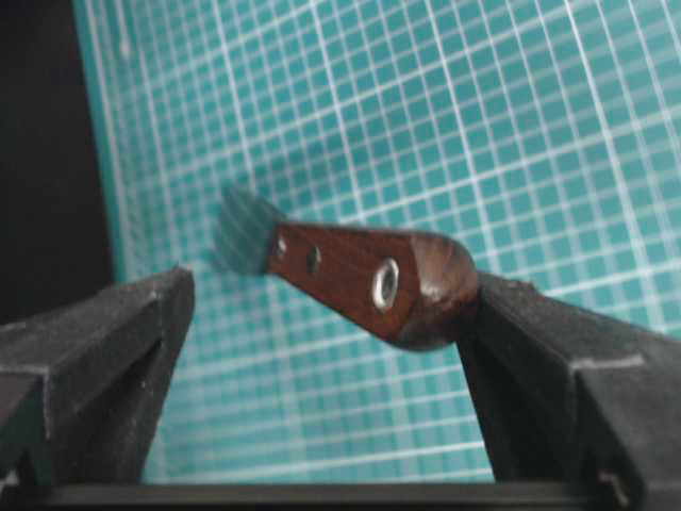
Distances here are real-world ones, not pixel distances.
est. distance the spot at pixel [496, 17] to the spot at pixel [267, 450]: 21.6 cm
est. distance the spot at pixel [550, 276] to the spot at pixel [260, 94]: 16.4 cm
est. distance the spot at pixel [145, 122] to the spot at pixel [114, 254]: 7.4 cm
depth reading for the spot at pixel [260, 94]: 33.4 cm
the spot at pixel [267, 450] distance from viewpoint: 31.4 cm
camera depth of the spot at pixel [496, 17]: 28.2 cm
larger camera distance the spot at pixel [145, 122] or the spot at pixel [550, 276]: The spot at pixel [145, 122]
